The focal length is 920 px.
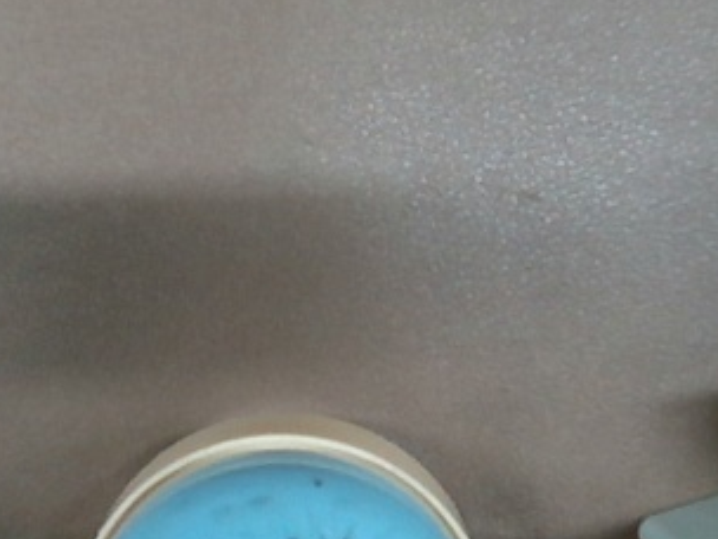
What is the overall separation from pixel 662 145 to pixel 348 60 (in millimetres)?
51

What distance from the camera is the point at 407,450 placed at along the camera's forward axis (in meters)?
0.15

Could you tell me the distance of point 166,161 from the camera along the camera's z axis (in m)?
0.14

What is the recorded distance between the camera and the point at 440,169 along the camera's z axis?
144 mm

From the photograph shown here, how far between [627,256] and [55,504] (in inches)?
3.89

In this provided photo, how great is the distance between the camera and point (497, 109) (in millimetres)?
144

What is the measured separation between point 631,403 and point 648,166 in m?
0.04

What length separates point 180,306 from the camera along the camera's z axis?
143 mm

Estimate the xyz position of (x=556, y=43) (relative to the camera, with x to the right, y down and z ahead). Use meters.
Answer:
(0.031, -0.035, 0.143)

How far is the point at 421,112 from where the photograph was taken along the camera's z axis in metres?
0.14

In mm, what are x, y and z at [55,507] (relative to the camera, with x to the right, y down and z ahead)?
(-49, 38, 144)

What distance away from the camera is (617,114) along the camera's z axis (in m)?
0.14

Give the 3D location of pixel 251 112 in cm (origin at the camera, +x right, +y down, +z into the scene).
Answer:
(-1.7, -2.4, 14.2)

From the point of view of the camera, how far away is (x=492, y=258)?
14.5 cm

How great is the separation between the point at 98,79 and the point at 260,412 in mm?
58

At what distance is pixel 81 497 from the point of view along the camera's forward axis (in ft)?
0.47

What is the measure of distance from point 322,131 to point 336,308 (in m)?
0.03

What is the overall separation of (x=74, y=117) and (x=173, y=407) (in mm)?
48
